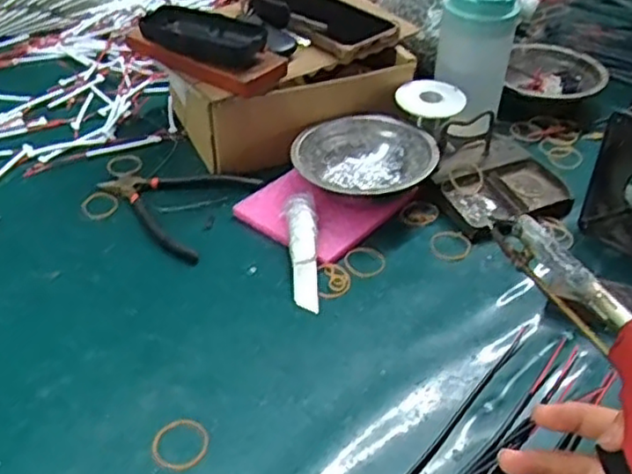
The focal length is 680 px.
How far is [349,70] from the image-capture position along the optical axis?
0.683 metres

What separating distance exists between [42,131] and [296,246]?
331 millimetres

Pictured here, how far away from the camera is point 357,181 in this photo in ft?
2.051

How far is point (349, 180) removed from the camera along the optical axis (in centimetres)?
62.7

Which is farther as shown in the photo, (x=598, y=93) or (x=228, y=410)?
(x=598, y=93)

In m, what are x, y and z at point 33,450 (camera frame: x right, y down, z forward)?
(-0.174, 0.131, 0.416)

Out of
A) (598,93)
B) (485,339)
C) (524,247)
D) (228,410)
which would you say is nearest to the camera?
(524,247)

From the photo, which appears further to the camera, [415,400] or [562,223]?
[562,223]

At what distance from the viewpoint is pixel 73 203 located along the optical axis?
0.623m

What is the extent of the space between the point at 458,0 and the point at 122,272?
1.299 feet

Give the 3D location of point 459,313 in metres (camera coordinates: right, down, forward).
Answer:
(0.110, 0.059, 0.520)

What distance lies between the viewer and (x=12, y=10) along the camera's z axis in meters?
0.867

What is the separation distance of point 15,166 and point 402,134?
0.378 metres

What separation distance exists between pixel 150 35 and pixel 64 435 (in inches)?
13.76

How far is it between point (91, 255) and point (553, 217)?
40.0 centimetres

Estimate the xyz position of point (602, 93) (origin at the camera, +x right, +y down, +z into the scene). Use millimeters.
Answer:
(319, -159, 752)

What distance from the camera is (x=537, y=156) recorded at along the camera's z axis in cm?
67.1

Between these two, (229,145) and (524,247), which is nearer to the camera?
(524,247)

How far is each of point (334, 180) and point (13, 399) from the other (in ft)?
1.078

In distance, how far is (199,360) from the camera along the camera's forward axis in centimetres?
47.7

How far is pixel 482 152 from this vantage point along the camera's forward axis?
0.645 m

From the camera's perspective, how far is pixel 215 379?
46.6 cm

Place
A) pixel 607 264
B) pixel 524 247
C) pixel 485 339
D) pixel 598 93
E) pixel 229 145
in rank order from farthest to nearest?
pixel 598 93 > pixel 229 145 > pixel 607 264 > pixel 485 339 > pixel 524 247
